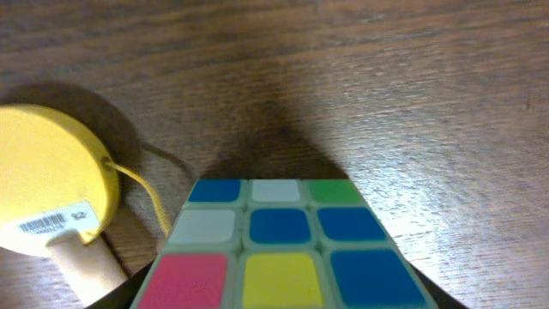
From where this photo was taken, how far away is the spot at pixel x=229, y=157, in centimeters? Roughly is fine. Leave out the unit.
10
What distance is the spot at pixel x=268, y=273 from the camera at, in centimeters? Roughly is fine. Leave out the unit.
6
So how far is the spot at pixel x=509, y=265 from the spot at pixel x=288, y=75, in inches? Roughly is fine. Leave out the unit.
5
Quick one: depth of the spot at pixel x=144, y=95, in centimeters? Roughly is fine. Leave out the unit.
9
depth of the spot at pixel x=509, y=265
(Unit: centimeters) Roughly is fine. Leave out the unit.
12
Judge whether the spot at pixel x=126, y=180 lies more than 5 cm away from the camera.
Yes.
